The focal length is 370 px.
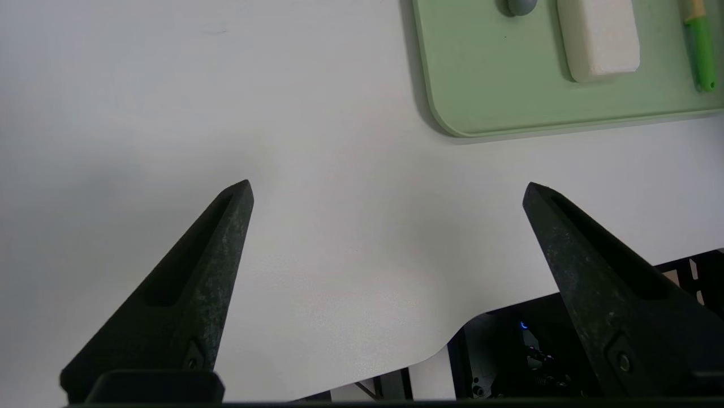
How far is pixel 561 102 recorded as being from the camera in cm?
32.6

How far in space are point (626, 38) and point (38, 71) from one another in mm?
445

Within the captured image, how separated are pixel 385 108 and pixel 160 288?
23.0 centimetres

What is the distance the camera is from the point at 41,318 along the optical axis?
214mm

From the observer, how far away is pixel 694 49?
1.241 feet

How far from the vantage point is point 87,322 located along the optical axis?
0.724 ft

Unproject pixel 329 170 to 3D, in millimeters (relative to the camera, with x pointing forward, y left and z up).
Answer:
(267, 23, 26)

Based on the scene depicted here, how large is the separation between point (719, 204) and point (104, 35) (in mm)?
571

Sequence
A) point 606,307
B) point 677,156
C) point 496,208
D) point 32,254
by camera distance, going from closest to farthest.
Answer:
point 606,307 < point 32,254 < point 496,208 < point 677,156

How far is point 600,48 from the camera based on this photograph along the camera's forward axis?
0.308 metres

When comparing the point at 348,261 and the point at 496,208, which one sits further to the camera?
the point at 496,208

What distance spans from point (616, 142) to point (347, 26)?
274 mm

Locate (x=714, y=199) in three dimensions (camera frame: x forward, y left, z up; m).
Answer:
(0.378, -0.369, 0.007)

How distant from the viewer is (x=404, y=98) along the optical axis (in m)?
0.287

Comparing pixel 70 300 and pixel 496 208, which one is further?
pixel 496 208

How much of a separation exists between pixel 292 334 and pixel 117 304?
0.367 ft

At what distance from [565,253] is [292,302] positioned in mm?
193

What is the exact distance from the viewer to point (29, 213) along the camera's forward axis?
0.707ft

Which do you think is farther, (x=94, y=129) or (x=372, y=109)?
(x=372, y=109)

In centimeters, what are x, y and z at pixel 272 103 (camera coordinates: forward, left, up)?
(25.8, 6.3, 7.3)

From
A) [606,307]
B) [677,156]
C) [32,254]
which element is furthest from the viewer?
[677,156]

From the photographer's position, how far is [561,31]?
1.073 feet

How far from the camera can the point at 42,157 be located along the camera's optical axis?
21.9 centimetres
